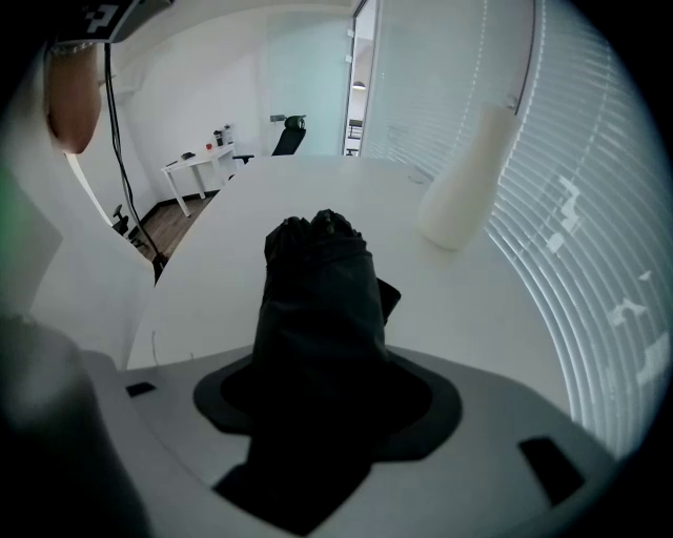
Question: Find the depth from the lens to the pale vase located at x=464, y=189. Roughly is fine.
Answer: 153 mm

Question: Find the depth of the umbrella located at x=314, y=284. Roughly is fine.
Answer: 95 mm

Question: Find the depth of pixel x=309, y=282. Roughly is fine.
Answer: 95 mm

